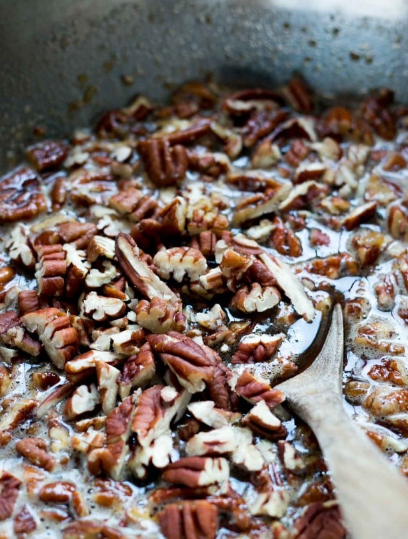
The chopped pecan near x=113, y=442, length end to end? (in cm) It measures roughly 2.2cm.
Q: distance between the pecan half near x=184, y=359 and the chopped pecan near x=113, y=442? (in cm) roughly 3.1cm
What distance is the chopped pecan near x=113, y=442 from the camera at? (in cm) Estimated at 25.0cm.
